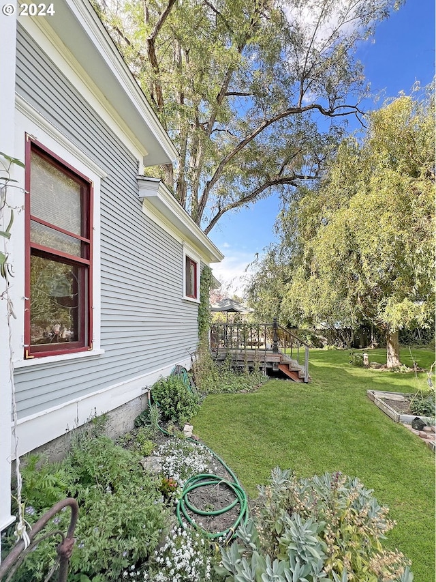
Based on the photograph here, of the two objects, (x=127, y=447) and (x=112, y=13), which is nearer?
(x=127, y=447)

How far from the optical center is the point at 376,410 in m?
5.64

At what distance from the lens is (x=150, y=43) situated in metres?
7.29

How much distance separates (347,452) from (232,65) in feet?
33.3

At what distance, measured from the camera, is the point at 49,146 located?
248cm

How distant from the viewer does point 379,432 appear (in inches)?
182

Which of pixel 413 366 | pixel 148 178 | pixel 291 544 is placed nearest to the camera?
pixel 291 544

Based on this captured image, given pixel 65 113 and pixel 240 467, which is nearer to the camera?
pixel 65 113

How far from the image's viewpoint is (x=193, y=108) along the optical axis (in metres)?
8.57

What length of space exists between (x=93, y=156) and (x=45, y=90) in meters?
0.77

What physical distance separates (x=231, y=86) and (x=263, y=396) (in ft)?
36.0

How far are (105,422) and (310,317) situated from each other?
29.0 ft

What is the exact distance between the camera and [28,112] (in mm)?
2229

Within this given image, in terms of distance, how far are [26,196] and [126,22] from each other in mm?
9335

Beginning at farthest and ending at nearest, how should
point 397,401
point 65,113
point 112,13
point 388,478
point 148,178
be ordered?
point 112,13 > point 397,401 > point 148,178 > point 388,478 > point 65,113

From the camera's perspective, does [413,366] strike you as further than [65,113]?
Yes

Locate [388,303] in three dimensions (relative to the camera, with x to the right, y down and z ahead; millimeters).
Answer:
(4666, 354, 7344)

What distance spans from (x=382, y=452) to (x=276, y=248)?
10150 mm

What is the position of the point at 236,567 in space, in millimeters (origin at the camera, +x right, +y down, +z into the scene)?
(103, 1518, 1478)

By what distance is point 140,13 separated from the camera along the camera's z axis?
7469 mm

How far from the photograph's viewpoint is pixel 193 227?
6.40 m

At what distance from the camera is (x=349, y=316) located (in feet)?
28.5

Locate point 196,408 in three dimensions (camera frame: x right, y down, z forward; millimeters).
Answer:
(-414, 2261, 5184)
